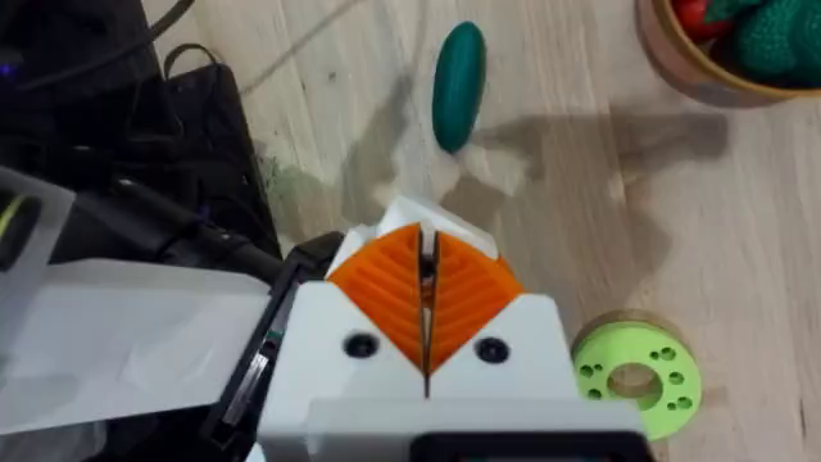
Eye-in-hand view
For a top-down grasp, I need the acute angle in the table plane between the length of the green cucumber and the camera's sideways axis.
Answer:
83°.
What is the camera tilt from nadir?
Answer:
19°.
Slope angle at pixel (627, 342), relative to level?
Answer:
4°.
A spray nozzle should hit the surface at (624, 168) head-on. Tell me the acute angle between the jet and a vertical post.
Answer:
0°.
